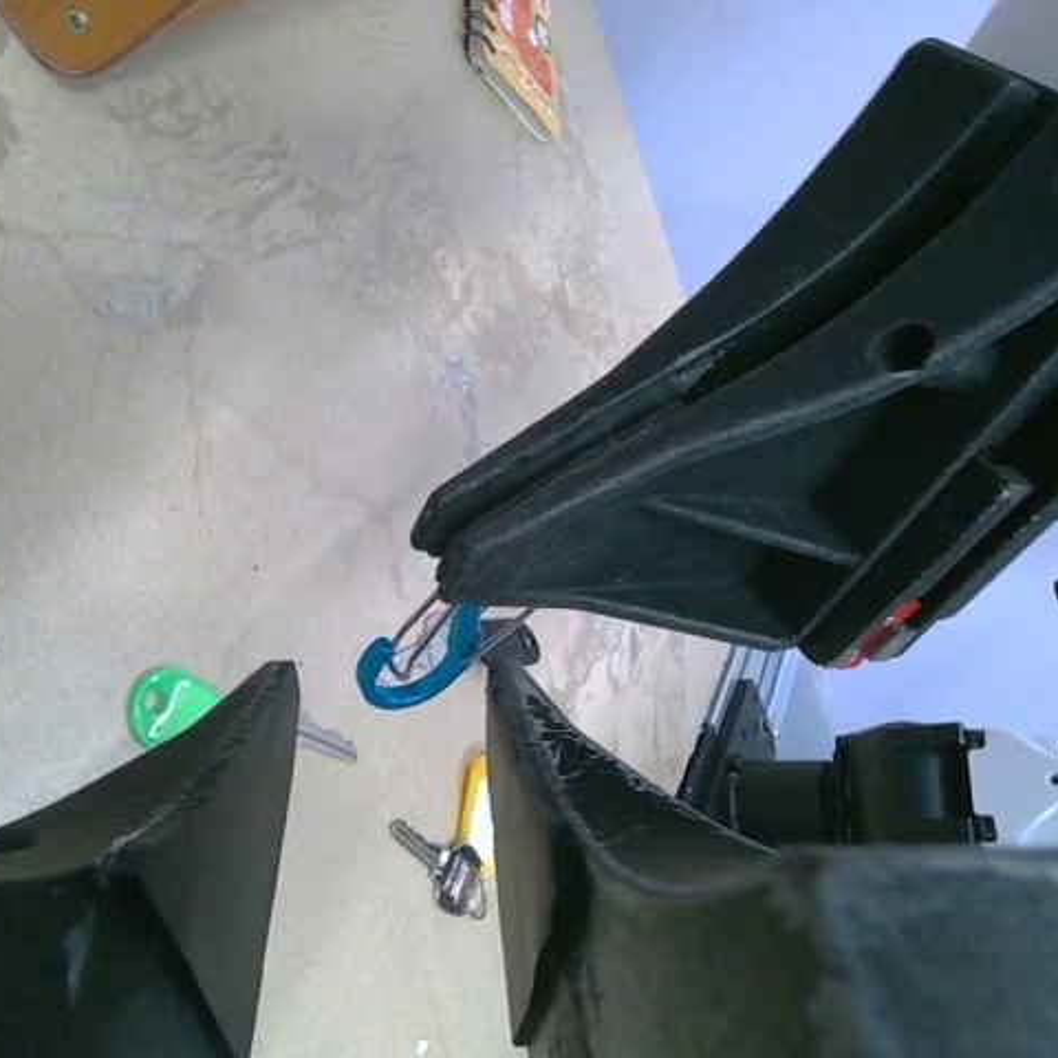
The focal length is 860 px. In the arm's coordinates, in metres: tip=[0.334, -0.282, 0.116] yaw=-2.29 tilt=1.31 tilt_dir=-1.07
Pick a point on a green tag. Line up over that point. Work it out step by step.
Green tag: at (170, 699)
Where the gripper would land: (66, 716)
Gap right in the image ≈ 0.028 m
Gap up in the image ≈ 0.006 m
Image right, in the arm's axes = (cos(yaw), sin(yaw)) = (cos(-2.29), sin(-2.29)) = (-0.659, -0.752)
Image up, in the arm's axes = (-sin(yaw), cos(yaw)) = (0.752, -0.659)
Move = gap right × image right + gap up × image up = 0.028 × (-0.659, -0.752) + 0.006 × (0.752, -0.659) = (-0.014, -0.025) m
New position = tip + move = (0.334, -0.282) + (-0.014, -0.025) = (0.320, -0.307) m
Length of the move = √((-0.014)² + (-0.025)²) = 0.029 m
Lined up before the move (within 0.02 m)? 0.029 ≥ 0.02, so no
